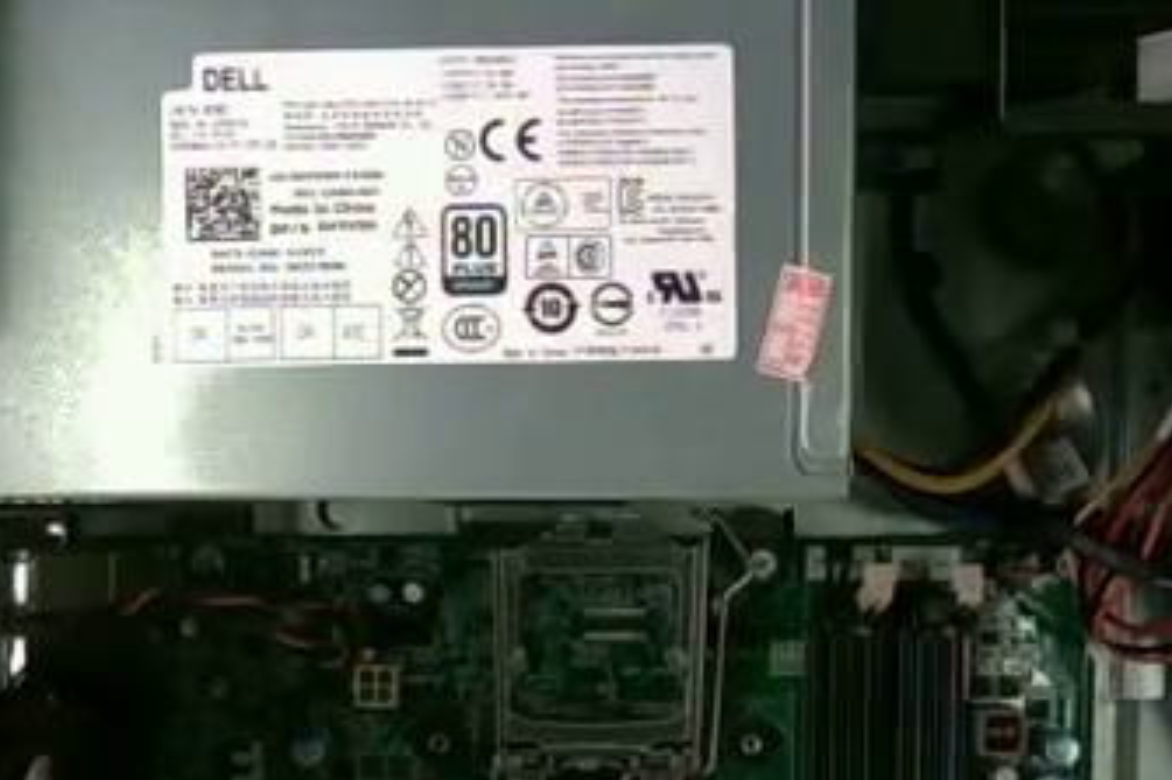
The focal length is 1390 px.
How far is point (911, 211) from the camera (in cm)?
33.5
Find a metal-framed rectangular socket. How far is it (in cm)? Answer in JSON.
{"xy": [603, 641], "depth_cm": 33.1}
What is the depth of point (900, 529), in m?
0.337
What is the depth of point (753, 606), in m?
0.330
